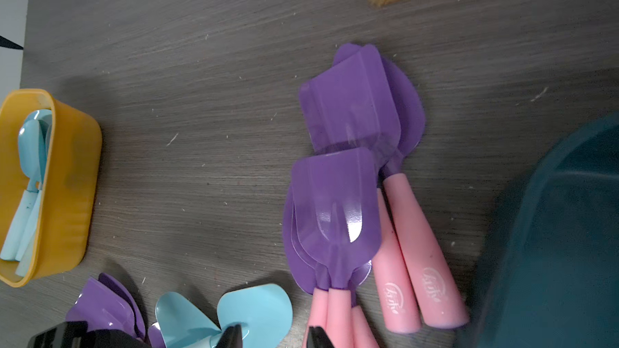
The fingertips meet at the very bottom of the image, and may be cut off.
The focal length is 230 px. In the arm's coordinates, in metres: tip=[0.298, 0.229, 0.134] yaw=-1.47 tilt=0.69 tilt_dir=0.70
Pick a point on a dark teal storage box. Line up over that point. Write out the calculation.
Dark teal storage box: pixel (547, 283)
Where the gripper would land: (332, 284)
Offset right in the picture ~ 0.137 m
Offset up in the picture ~ 0.010 m
Picture right, in the arm's axes = (cos(yaw), sin(yaw)) = (cos(-1.47), sin(-1.47)) = (0.101, -0.995)
Picture up, in the arm's axes = (-sin(yaw), cos(yaw)) = (0.995, 0.101)
Move = offset right * picture right + offset up * picture up = 0.137 * (0.101, -0.995) + 0.010 * (0.995, 0.101) = (0.024, -0.135) m
Goal = tip + move = (0.298, 0.229) + (0.024, -0.135) = (0.322, 0.094) m
Distance to move = sqrt(0.024**2 + (-0.135)**2) = 0.137 m
Lined up to begin with (within 0.02 m)? 0.137 >= 0.02, so no
